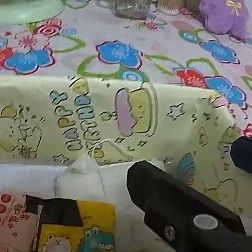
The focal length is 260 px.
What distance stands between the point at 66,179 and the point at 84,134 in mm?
37

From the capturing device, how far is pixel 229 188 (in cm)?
15.7

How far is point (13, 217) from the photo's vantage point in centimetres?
17.3

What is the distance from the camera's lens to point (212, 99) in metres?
0.19

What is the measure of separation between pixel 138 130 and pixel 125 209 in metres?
0.06

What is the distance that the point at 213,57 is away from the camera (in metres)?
0.46

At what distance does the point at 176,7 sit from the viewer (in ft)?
1.89

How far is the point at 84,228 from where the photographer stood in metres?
0.15

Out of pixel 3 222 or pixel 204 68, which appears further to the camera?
pixel 204 68

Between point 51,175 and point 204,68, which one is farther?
point 204,68

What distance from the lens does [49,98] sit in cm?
16.8

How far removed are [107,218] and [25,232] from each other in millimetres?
64

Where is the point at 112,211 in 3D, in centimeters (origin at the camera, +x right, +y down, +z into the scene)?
(-0.7, 5.4, 15.8)

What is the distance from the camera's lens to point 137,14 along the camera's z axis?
19.85 inches

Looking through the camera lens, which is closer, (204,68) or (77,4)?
(204,68)

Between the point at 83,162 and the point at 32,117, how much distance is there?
0.05 meters

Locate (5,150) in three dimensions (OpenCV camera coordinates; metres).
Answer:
(-0.097, 0.020, 0.195)
